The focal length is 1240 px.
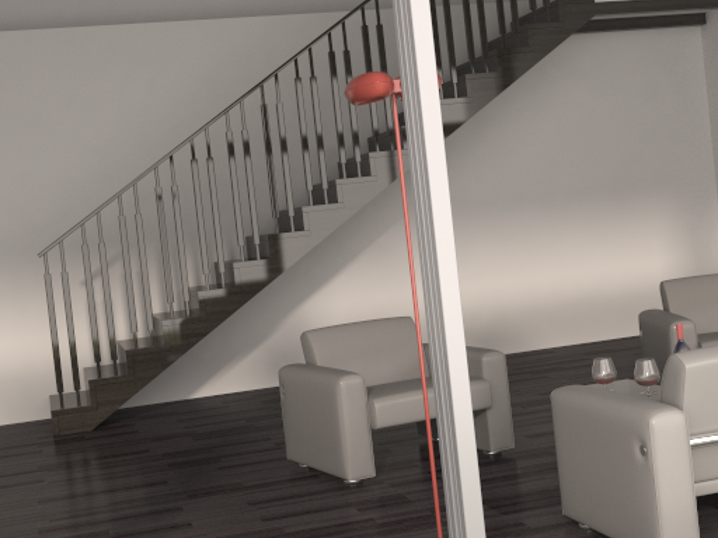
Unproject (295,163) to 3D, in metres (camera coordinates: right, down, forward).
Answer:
(-0.52, -0.86, 10.14)

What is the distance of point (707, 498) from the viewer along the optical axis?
501cm

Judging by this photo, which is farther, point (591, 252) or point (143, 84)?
point (591, 252)

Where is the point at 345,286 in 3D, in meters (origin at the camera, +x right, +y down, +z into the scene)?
(-0.11, 0.14, 10.26)

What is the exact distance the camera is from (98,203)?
32.0 ft

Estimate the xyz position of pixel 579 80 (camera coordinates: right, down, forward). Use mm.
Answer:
(1926, -1645, 10761)

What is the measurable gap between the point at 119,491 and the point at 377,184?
3583mm

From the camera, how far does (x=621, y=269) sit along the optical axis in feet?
35.7

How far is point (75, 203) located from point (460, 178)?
3176 mm

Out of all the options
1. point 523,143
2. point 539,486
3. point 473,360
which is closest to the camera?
point 539,486

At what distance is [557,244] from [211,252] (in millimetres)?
2996

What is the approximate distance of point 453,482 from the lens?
346 centimetres

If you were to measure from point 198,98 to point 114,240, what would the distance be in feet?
4.29

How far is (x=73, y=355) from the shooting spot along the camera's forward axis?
8.76 meters

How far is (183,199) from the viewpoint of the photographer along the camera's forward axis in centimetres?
992

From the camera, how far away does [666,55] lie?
36.0ft

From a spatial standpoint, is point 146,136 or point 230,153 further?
point 146,136

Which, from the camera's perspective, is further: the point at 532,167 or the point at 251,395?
the point at 532,167

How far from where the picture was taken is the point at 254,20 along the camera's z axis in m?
10.0

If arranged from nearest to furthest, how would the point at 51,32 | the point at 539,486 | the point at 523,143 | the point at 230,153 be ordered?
the point at 539,486
the point at 230,153
the point at 51,32
the point at 523,143

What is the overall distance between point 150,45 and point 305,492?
499 cm

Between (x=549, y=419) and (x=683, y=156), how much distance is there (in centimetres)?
461

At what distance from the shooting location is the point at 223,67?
32.8ft
